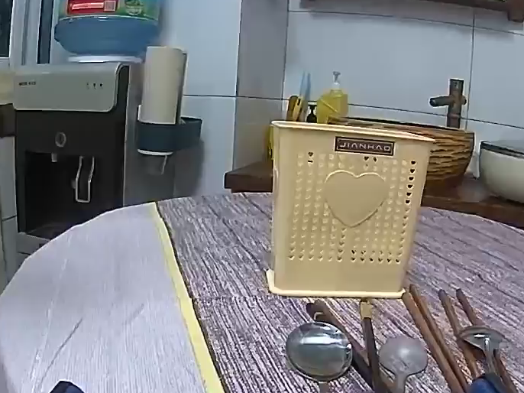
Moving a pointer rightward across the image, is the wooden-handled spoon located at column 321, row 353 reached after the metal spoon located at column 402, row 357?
No
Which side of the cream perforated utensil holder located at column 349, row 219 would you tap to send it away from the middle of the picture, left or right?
Left
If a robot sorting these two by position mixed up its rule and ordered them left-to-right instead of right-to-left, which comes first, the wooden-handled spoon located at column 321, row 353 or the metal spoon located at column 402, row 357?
The wooden-handled spoon
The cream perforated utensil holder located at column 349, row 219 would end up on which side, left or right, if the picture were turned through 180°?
Left
